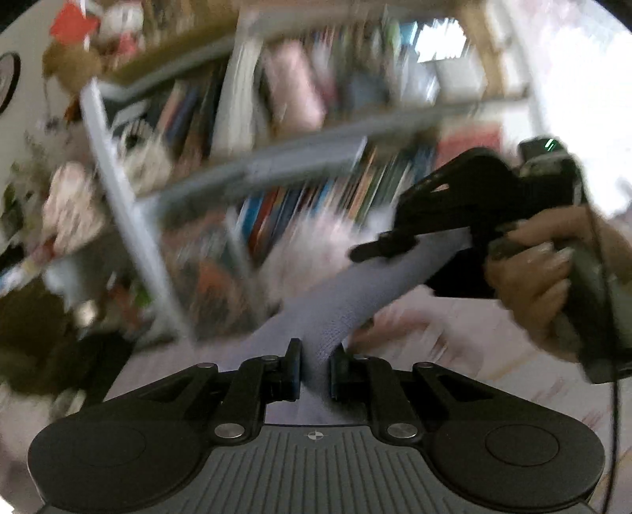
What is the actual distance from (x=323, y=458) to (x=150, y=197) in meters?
0.620

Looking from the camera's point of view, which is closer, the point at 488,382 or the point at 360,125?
the point at 488,382

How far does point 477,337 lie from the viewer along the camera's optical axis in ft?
1.724

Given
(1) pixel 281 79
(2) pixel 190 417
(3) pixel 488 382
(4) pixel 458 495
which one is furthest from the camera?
(1) pixel 281 79

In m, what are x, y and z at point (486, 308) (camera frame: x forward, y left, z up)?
(0.620, -0.403, -0.086)

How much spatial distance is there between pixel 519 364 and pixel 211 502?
53.6cm

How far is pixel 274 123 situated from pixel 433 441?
60.1 centimetres

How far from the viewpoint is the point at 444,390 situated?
0.073 m

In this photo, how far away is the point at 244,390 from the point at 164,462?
0.034m

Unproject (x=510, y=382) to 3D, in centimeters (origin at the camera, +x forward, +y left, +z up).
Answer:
(37.8, -31.2, -17.6)

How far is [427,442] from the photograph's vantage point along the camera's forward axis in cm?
5.4

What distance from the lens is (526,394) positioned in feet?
1.106

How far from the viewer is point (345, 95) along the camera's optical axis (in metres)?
0.557

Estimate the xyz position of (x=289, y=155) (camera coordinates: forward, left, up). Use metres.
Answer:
(0.545, 0.053, 0.228)

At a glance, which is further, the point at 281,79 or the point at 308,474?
the point at 281,79

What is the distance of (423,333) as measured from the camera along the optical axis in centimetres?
60.0

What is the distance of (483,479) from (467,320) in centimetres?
64.4

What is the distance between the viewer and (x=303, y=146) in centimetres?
54.2

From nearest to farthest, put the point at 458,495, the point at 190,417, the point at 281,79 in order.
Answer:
1. the point at 458,495
2. the point at 190,417
3. the point at 281,79

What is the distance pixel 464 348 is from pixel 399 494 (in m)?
0.550

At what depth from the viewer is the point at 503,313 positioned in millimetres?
576

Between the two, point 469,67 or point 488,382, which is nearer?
point 488,382

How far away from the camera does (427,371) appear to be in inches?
3.39
